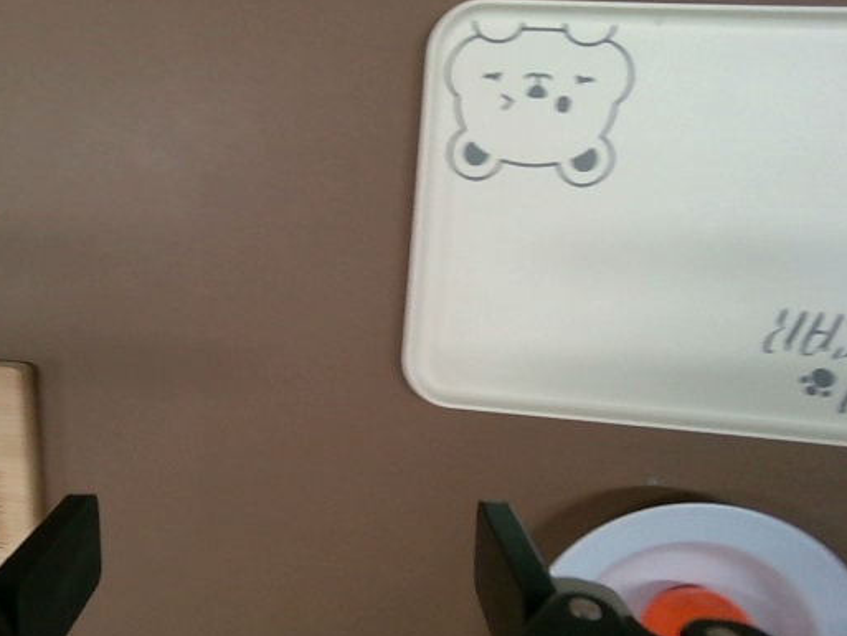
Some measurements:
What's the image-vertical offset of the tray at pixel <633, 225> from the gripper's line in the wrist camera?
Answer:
8.5 cm up in the tool frame.
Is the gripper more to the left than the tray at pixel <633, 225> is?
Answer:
Yep.
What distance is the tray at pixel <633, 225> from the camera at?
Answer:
41.5 cm, roughly.
